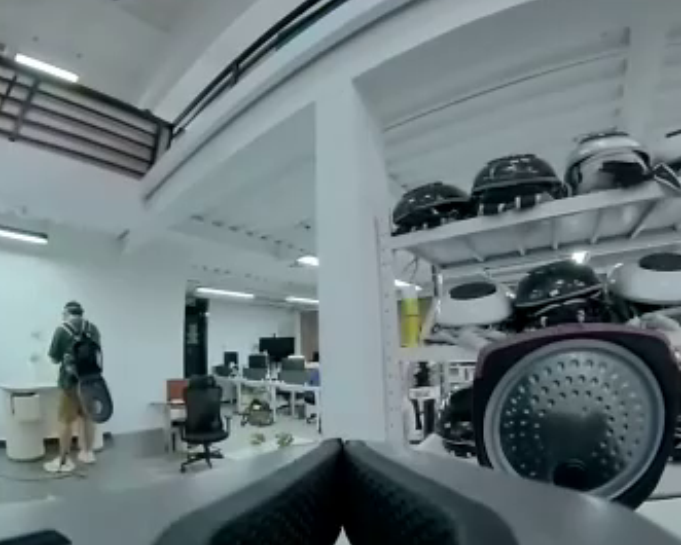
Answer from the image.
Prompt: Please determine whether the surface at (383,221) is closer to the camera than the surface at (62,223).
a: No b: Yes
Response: b

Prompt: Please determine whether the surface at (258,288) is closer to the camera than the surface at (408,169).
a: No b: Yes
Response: a

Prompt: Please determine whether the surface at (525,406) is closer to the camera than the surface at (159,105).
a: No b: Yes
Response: b

